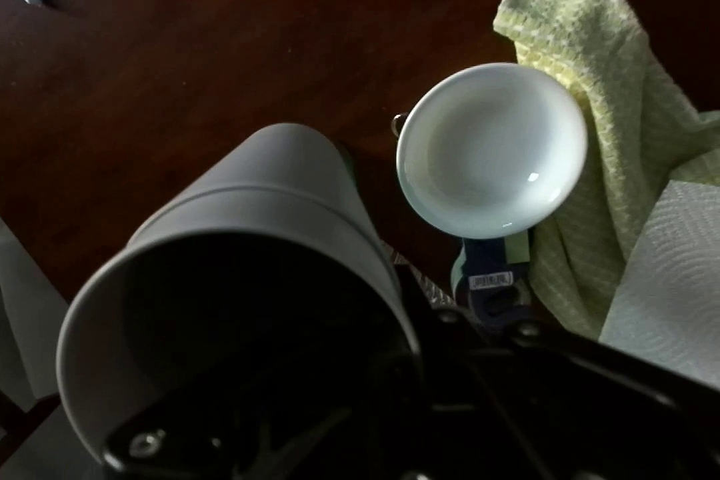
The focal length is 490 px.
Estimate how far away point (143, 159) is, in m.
0.491
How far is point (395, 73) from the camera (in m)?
0.416
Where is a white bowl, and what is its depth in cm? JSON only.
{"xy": [493, 134], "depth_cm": 39.1}
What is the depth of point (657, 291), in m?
0.395
